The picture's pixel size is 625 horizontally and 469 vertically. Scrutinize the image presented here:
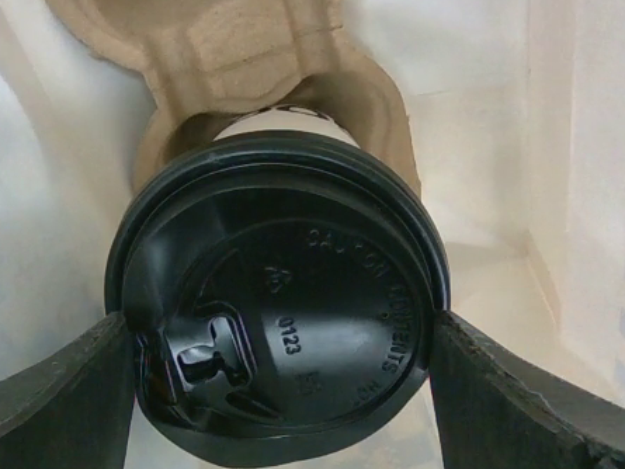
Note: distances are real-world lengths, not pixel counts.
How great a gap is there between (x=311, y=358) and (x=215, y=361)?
0.023 metres

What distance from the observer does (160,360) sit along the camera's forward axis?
138 mm

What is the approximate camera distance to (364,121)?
0.806ft

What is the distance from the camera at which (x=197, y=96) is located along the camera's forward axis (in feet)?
0.752

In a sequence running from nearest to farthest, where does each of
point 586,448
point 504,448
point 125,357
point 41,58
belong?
point 586,448, point 504,448, point 125,357, point 41,58

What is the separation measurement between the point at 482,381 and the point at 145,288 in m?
0.073

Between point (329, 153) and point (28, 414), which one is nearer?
point (28, 414)

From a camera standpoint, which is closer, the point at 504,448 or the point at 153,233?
the point at 504,448

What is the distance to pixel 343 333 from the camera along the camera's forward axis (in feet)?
0.468

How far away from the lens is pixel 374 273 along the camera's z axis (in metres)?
0.138

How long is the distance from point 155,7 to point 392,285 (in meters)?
0.141

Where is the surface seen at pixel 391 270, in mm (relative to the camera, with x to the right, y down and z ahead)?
(18, 8, 138)

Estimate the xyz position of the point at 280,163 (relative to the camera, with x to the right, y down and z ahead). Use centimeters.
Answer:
(-0.7, -1.5, 13.2)

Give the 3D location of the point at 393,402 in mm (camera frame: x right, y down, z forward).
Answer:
(20, 42, 150)

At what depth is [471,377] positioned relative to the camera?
112mm

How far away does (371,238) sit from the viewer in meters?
0.134

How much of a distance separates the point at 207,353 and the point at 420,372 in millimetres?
52

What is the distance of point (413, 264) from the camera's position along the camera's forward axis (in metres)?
0.137

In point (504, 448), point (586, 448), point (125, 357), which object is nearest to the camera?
point (586, 448)

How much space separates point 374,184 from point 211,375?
58 mm

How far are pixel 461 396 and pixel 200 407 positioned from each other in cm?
6.2

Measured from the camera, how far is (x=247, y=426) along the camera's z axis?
149 mm

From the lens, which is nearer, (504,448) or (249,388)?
(504,448)
